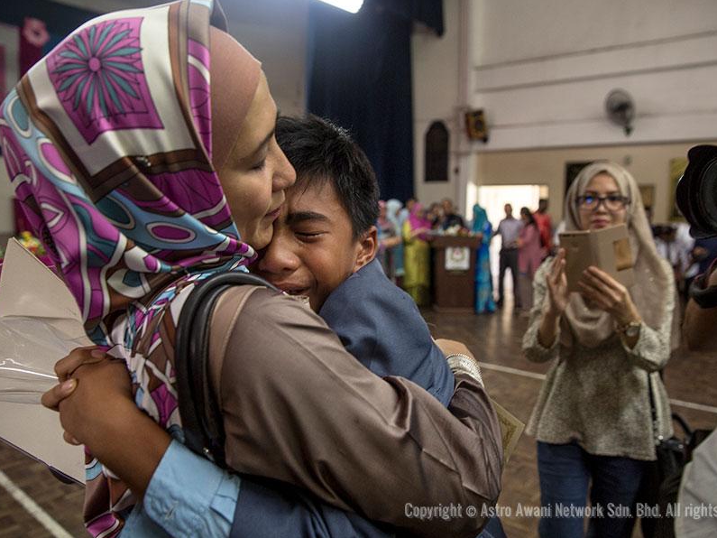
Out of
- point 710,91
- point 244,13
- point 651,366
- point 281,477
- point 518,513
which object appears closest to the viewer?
point 281,477

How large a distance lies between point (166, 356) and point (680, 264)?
345 inches

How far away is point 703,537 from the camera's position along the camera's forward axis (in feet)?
3.48

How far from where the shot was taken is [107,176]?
547mm

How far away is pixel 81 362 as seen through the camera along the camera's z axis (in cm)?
64

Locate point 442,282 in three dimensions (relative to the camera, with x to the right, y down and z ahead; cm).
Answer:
(128, 20, 744)

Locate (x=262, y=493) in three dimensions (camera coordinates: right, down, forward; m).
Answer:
(-0.11, 0.26, 0.57)

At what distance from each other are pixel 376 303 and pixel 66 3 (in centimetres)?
1017

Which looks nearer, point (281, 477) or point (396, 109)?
point (281, 477)

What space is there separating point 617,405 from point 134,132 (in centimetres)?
159

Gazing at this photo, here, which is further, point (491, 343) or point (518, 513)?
point (491, 343)

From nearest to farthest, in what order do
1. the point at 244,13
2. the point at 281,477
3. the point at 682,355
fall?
the point at 281,477 < the point at 682,355 < the point at 244,13

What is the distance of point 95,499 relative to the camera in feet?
2.43

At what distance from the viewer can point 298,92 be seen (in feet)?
40.1

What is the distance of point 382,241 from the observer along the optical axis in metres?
7.31

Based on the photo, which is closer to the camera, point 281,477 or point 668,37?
point 281,477

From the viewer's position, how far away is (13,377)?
779 millimetres

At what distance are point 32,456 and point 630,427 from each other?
1.57 meters

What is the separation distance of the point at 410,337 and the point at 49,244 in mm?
512

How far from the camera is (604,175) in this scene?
1.72m

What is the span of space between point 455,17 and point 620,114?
4.13 meters

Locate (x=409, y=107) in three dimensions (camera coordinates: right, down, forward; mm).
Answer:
(1194, -3783, 11486)

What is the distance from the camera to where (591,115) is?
9296 mm
